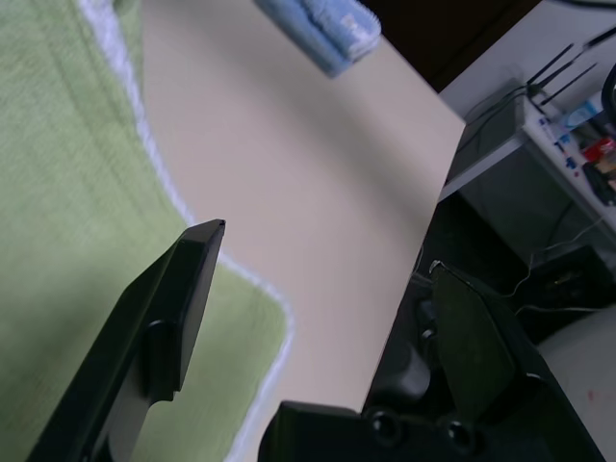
1. Give the depth of the spot at pixel [166, 307] relative to the camera. Answer in centimetres.
It's about 7.8 cm away.
2. What's the range from the camera to the spot at pixel [510, 414] in centimetres?
The camera is 8.8 cm from the spot at pixel [510, 414].
3. From this vantage point, how far off is the spot at pixel [412, 251] in centimetres?
Maybe 36.5 cm.
